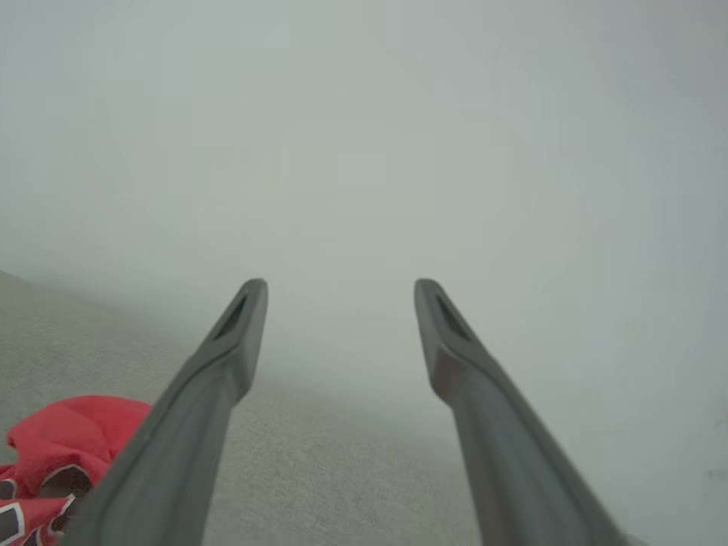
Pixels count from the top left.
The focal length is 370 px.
The camera sees the point at column 528, row 327 at a depth of 0.508 m.
The camera sees the point at column 266, row 130 at a depth of 0.525 m.
The camera sees the point at column 536, row 67 at a depth of 0.435 m.
The camera sees the point at column 213, row 226 at a depth of 0.582 m.
The camera sees the point at column 449, row 105 at a depth of 0.466 m.
